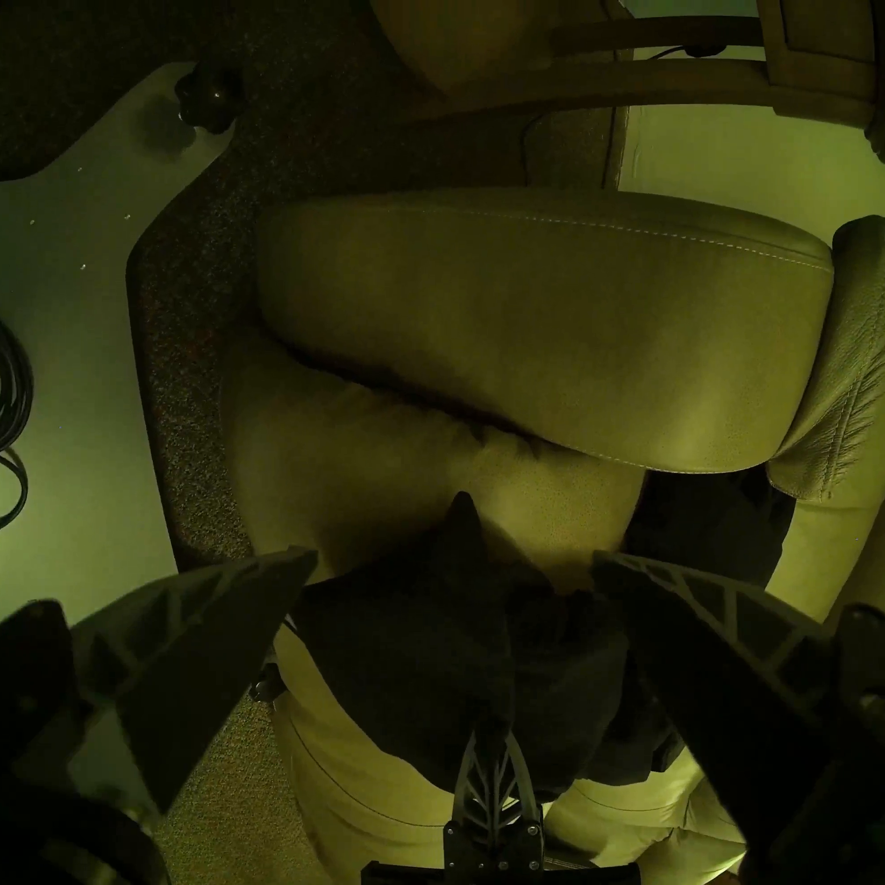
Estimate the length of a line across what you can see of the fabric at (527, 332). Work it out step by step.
Physical size ~ 13.0 cm
Endpoints: (507, 421), (560, 191)
Size in the image = sqrt((560 - 507)**2 + (421 - 191)**2) = 236 px
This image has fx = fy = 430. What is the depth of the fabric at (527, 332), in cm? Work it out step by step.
Depth = focal length * physical size / size in the image = 430 * 13.0 / 236 = 23.7 cm
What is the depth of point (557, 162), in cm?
93.0
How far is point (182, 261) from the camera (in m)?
0.454
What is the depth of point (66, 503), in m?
0.361
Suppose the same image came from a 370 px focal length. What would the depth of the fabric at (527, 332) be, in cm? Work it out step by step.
Depth = focal length * physical size / size in the image = 370 * 13.0 / 236 = 20.4 cm
